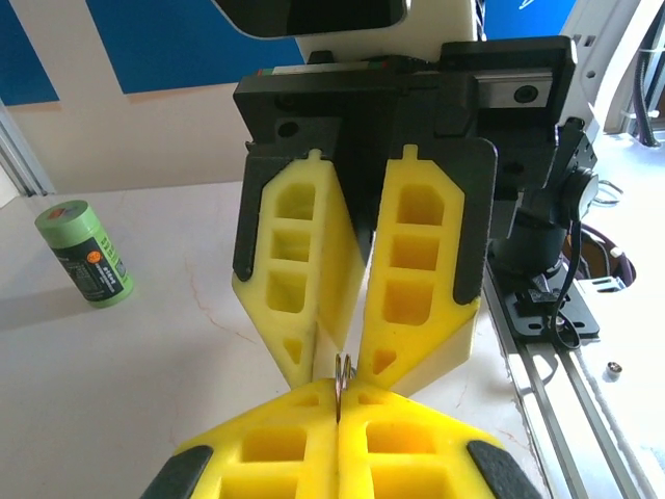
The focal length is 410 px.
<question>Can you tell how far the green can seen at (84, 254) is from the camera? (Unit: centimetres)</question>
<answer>39.7 cm</answer>
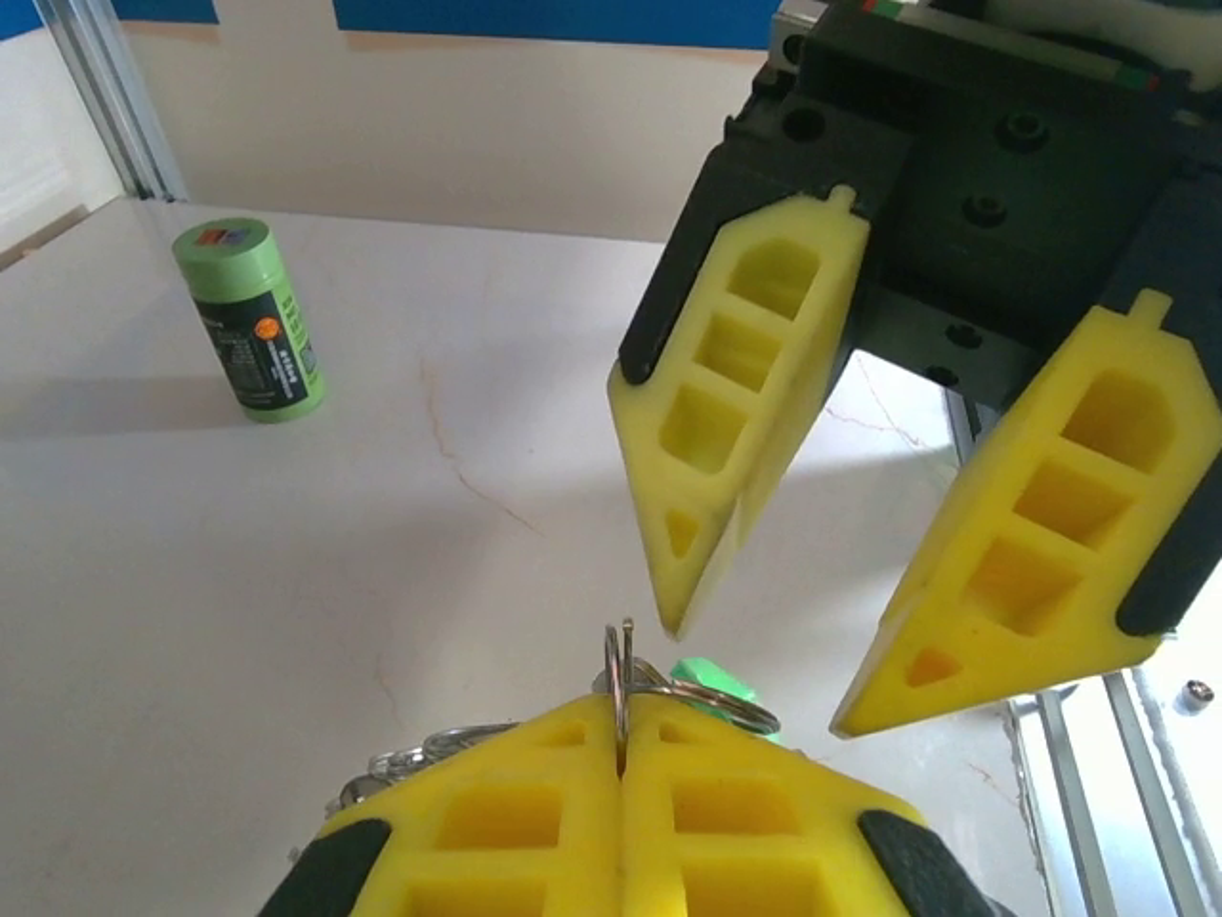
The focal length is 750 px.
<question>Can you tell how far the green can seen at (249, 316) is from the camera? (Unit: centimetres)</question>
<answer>39.6 cm</answer>
